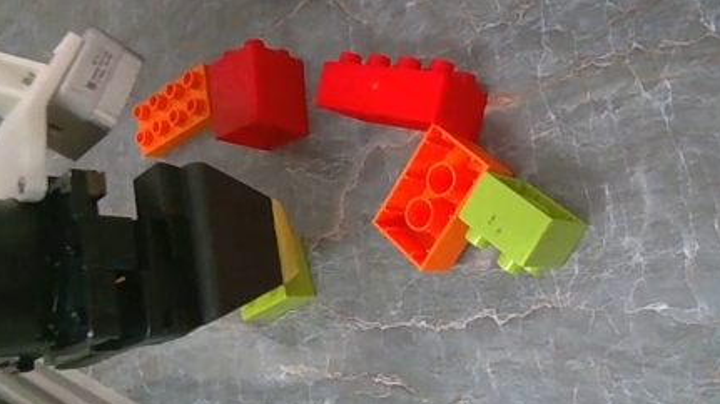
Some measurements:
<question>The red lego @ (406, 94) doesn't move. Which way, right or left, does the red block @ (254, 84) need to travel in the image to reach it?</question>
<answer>Right</answer>
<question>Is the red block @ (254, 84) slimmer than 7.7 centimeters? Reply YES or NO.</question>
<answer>YES</answer>
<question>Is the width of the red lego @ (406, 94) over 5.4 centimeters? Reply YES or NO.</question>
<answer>NO</answer>
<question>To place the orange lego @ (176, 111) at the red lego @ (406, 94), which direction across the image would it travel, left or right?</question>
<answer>Right</answer>
